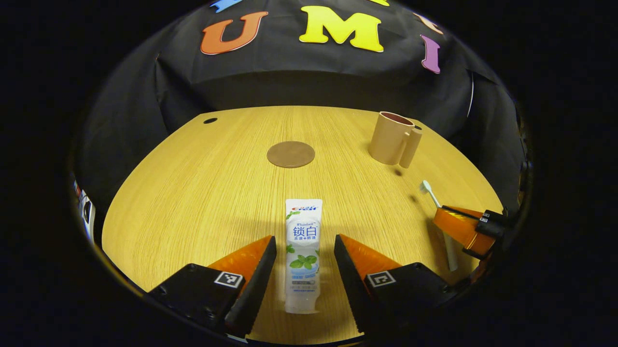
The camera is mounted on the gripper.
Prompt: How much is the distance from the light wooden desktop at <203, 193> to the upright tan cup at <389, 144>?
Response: Around 0.344 m

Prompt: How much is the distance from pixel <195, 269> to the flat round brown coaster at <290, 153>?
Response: Around 0.275 m

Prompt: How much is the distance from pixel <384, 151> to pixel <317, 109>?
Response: Around 0.379 m

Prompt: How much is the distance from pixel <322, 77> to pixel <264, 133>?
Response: Around 0.358 m

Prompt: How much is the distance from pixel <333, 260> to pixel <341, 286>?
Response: Around 0.037 m

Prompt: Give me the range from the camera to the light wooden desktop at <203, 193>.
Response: Around 0.213 m

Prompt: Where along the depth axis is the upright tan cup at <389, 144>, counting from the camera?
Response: Around 0.254 m

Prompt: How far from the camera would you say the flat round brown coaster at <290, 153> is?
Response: Around 0.305 m

